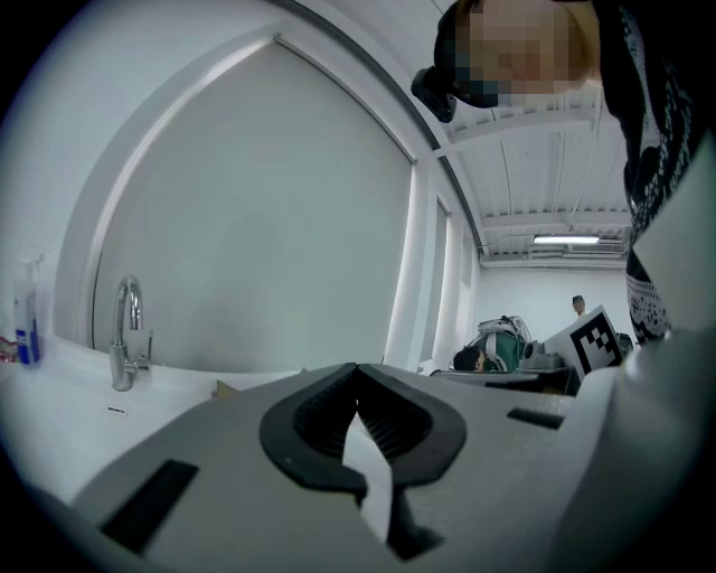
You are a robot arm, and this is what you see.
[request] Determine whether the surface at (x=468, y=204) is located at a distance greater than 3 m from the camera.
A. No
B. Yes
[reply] A
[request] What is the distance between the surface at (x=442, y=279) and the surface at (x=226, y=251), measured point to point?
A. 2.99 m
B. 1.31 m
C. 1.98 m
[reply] C
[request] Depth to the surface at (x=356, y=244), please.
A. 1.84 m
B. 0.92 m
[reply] B
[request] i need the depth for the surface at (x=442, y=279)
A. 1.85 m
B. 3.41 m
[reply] A
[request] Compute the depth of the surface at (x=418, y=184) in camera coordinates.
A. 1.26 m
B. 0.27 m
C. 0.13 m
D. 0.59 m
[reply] A
